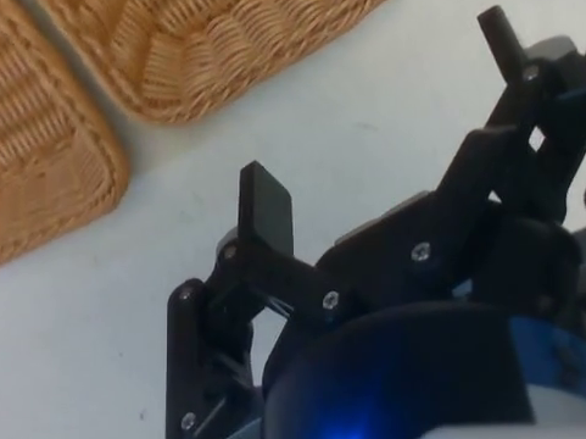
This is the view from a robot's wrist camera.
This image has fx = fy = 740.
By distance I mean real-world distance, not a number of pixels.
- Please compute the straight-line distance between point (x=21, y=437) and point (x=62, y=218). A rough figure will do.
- Around 12 inches, point to point.
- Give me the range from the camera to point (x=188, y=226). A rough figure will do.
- Approximately 21 inches.
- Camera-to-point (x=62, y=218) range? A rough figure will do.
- Somewhere near 18 inches.
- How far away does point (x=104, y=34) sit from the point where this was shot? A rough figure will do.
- It's roughly 16 inches from the lens.
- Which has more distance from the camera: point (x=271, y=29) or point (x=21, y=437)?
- Point (x=21, y=437) is deeper.
